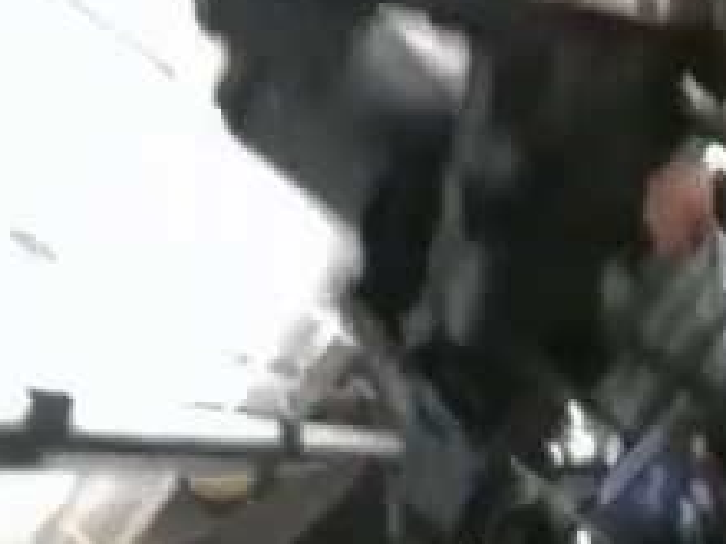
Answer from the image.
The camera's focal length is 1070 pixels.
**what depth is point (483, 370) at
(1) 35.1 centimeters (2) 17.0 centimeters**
(1)

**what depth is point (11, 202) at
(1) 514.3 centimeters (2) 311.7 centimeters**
(2)

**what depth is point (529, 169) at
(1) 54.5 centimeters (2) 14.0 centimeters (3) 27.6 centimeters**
(3)

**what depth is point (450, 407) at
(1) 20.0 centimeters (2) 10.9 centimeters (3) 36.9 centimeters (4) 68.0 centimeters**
(3)

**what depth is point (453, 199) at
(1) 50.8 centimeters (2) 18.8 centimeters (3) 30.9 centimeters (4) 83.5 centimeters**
(3)

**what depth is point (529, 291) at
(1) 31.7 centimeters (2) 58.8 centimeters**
(1)

